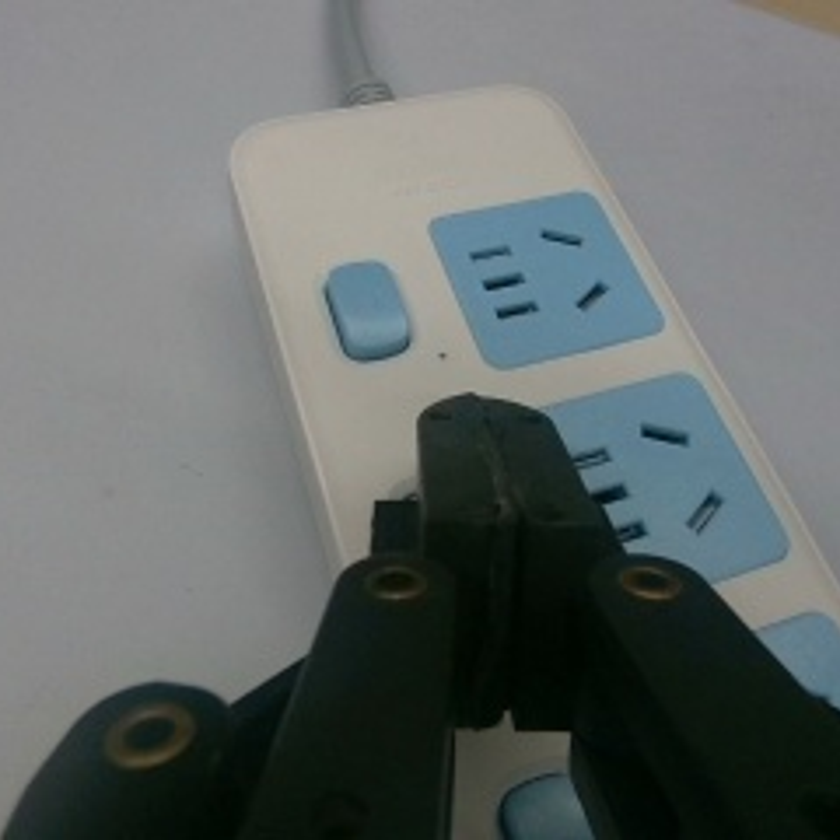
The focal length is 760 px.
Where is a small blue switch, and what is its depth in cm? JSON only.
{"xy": [369, 313], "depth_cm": 12.5}
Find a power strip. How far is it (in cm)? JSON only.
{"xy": [460, 274], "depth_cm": 13.4}
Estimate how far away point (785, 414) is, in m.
0.162
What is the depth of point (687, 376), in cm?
12.8
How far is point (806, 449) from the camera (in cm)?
15.8
